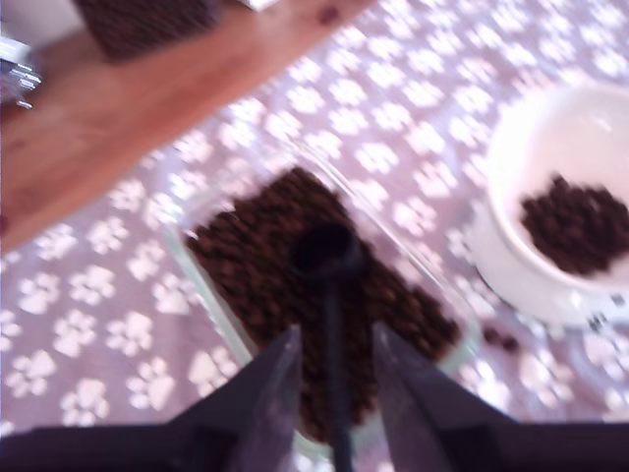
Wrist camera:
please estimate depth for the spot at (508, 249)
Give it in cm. 27.7 cm, roughly.
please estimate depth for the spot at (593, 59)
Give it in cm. 42.5 cm, roughly.
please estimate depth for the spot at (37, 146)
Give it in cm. 43.3 cm, roughly.
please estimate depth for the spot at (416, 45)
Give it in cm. 46.0 cm, roughly.
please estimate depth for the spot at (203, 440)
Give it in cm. 6.2 cm, roughly.
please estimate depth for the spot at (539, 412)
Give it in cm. 26.6 cm, roughly.
